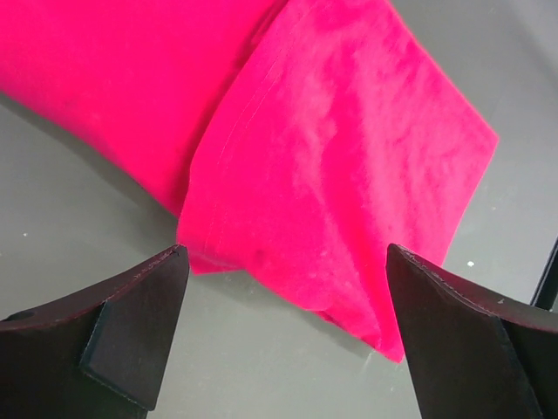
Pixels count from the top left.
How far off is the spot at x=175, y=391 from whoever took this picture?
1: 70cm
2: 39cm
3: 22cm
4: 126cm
3
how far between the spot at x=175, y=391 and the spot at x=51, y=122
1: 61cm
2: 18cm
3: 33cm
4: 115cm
2
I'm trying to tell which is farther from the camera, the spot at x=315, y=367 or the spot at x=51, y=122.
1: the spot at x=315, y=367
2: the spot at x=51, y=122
1
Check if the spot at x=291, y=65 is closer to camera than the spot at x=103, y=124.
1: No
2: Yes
1
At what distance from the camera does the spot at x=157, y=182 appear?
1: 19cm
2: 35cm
1
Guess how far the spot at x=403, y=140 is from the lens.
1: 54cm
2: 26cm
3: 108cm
2
